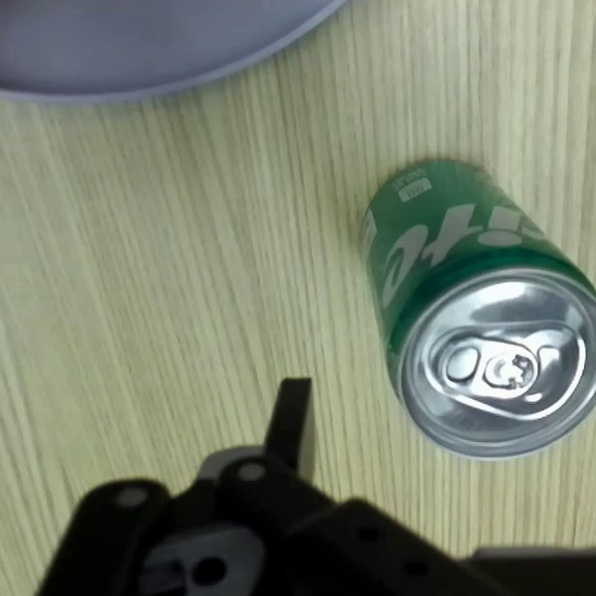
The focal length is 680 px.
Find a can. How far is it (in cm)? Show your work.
Position in the image: (484, 304)
Edges: (393, 388), (547, 240)
Size in the image = sqrt((547 - 393)^2 + (388 - 240)^2) = 214 px
Physical size: about 5.3 cm
Distance from the camera = focal length * physical size / size in the image = 680 * 5.3 / 214 = 16.8 cm
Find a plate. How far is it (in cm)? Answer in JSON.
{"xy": [112, 45], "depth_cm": 21.1}
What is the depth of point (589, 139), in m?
0.249
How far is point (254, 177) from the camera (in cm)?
24.2
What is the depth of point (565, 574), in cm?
8.9
